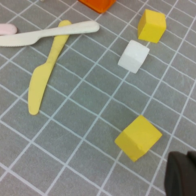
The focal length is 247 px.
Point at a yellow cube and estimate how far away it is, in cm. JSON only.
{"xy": [137, 137], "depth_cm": 28.0}
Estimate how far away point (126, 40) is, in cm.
41.2
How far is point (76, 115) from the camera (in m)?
0.318
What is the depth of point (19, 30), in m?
0.371
